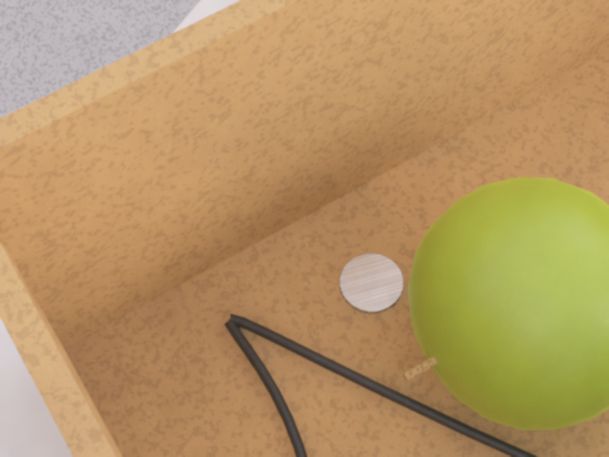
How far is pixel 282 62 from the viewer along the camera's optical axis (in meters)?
0.311

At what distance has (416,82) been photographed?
36.2 cm

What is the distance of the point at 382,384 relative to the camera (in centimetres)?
36.8

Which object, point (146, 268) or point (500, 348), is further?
point (146, 268)

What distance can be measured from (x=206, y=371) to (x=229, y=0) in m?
0.152

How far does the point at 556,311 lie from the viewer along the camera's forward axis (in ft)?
0.992

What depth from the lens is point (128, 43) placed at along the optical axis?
1319 millimetres

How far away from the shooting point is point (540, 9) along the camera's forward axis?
0.368 metres

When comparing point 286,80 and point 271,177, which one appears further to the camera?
point 271,177

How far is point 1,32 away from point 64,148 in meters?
1.100

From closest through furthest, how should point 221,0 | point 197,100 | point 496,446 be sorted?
point 197,100
point 496,446
point 221,0

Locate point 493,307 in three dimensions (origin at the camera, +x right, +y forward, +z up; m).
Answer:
(0.050, 0.306, -0.021)

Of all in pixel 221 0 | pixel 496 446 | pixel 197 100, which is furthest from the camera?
pixel 221 0

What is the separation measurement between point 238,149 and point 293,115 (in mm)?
19

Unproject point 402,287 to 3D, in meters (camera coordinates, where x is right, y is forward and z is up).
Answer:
(0.033, 0.381, -0.019)

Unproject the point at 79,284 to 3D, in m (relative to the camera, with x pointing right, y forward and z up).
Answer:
(-0.068, 0.348, -0.017)

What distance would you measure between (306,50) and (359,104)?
4.4 centimetres

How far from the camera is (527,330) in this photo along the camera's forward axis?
0.997 feet

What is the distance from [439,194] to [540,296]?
0.101m

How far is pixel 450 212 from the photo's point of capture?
1.091 ft

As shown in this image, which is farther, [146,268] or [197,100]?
[146,268]

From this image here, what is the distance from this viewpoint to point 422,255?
33.2cm

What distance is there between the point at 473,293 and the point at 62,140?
0.378 feet
